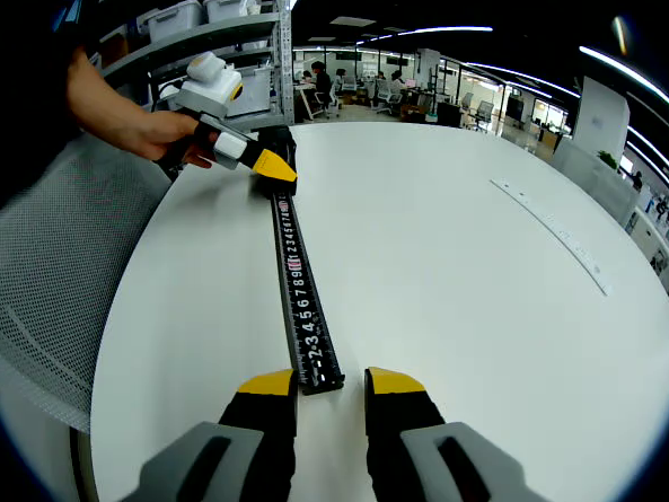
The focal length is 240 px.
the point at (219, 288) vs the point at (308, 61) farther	the point at (308, 61)
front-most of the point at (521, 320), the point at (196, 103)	the point at (521, 320)
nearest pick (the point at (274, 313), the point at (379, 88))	the point at (274, 313)
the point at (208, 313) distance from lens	16 centimetres
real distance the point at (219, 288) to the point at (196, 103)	21 centimetres
